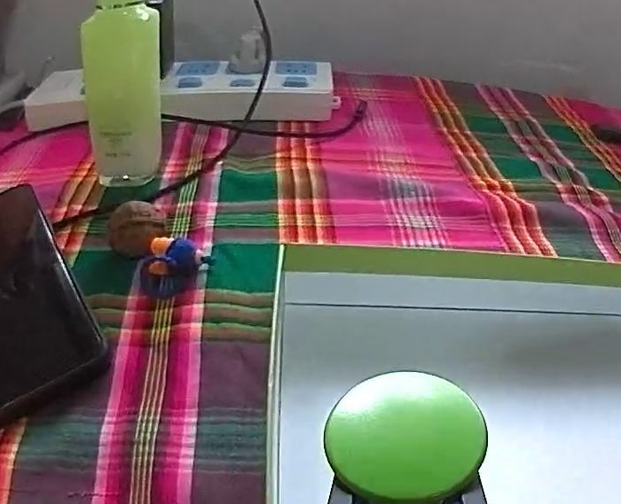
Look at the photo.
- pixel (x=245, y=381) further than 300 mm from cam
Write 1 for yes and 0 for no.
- 0
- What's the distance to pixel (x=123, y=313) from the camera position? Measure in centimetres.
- The camera is 24.9 cm from pixel (x=123, y=313).
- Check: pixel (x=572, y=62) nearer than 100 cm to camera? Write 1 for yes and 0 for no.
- 1
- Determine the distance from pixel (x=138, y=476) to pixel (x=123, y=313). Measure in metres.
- Roughly 0.088 m in a straight line.
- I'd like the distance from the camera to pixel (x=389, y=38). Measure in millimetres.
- Close to 577 mm.
